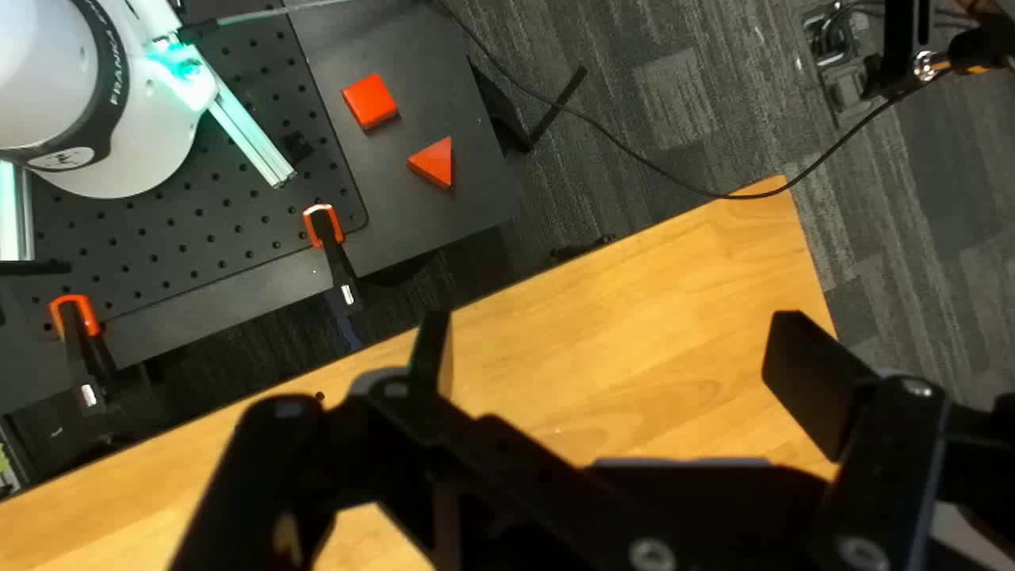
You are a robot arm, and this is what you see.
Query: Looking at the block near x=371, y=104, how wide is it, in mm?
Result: 40
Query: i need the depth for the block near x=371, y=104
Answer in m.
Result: 0.555
